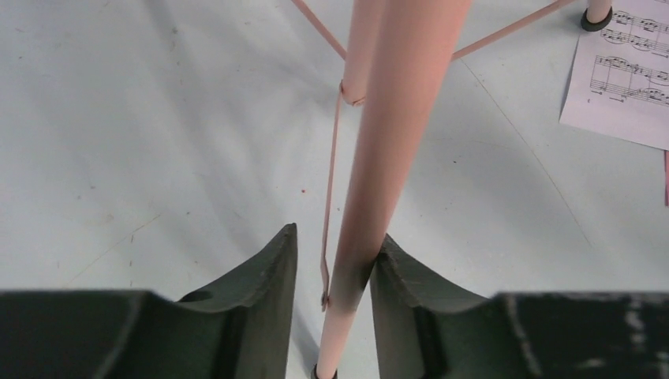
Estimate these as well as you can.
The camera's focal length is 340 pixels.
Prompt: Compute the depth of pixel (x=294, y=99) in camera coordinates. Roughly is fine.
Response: Approximately 0.27 m

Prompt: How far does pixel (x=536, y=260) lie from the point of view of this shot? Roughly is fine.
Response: Approximately 0.28 m

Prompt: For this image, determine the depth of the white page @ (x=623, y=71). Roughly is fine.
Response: Approximately 0.28 m

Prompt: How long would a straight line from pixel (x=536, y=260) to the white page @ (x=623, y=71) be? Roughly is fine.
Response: Approximately 0.17 m

